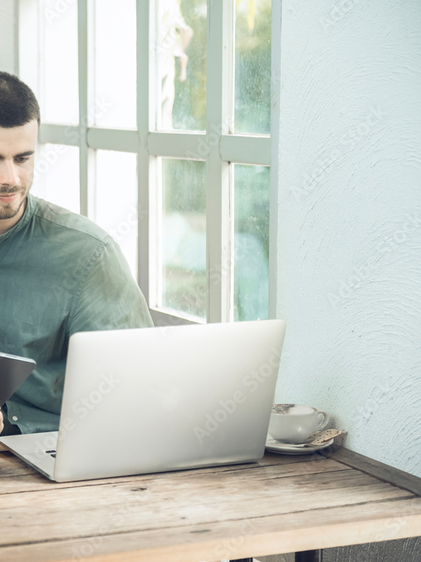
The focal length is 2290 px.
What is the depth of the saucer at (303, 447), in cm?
321.4
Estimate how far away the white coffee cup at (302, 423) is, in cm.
324.5
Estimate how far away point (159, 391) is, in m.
3.105
